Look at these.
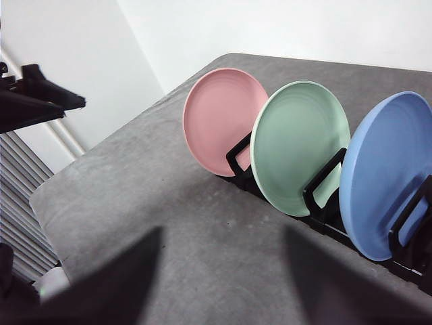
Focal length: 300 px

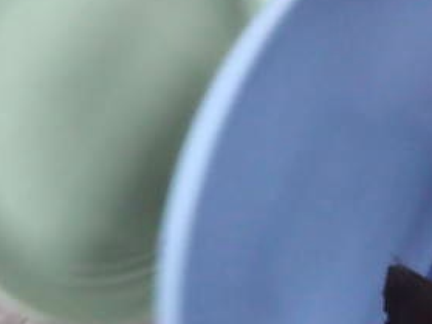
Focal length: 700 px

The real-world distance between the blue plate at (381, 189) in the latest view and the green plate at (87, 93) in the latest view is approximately 13.7 centimetres.
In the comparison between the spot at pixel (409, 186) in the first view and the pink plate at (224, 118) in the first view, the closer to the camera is the spot at pixel (409, 186) in the first view.
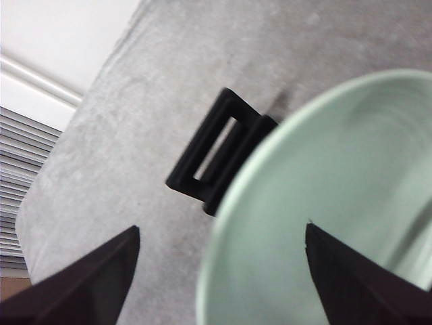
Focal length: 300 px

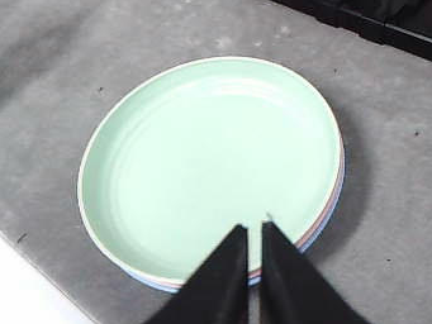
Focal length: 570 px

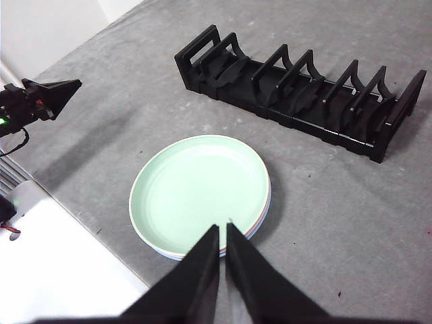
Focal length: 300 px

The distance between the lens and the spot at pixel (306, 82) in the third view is 34.3 centimetres.
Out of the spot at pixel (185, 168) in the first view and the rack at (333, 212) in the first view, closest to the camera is the rack at (333, 212) in the first view.
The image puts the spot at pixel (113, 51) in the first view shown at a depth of 151.0 centimetres.
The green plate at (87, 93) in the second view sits 31.2 centimetres from the camera.
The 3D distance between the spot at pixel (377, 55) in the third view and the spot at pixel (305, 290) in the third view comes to 24.5 centimetres.
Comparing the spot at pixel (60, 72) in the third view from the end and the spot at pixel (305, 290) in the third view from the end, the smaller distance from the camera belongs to the spot at pixel (305, 290) in the third view from the end.
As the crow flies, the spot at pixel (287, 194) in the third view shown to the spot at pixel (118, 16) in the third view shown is 136.4 centimetres.
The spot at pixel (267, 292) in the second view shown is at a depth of 21.6 centimetres.
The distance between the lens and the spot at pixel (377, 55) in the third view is 30.5 centimetres.
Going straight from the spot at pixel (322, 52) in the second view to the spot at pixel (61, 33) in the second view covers 13.6 centimetres.
